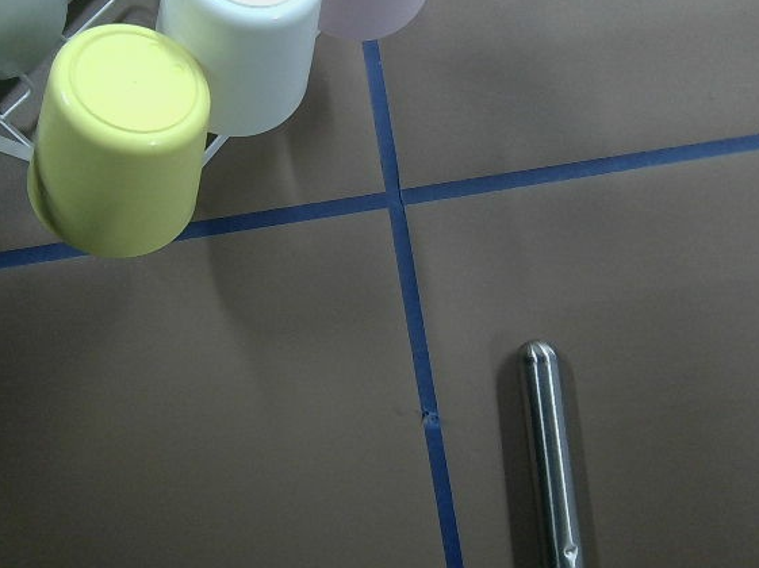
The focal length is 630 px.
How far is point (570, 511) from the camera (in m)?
0.359
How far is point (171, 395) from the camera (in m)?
0.372
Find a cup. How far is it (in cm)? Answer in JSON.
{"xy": [121, 138], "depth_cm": 22.2}
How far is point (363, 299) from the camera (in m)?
0.378
